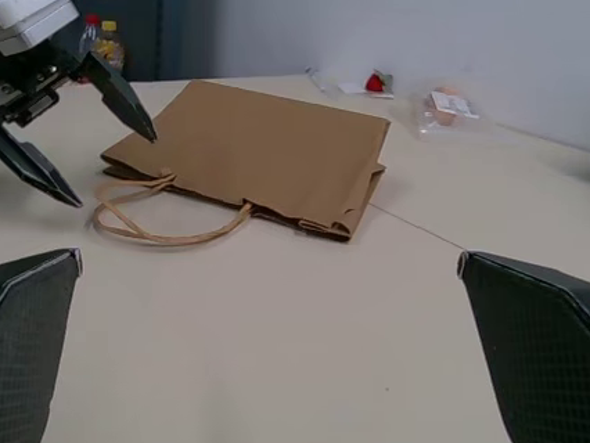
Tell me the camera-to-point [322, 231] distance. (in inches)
15.0 inches
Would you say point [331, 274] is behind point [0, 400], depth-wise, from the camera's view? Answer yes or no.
Yes
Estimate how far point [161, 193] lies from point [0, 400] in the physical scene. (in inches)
13.7 inches
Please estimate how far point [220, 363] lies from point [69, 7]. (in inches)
8.3 inches
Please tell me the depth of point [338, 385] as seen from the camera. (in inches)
9.5 inches
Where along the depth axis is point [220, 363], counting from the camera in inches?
9.6 inches
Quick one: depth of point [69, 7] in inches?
11.6 inches
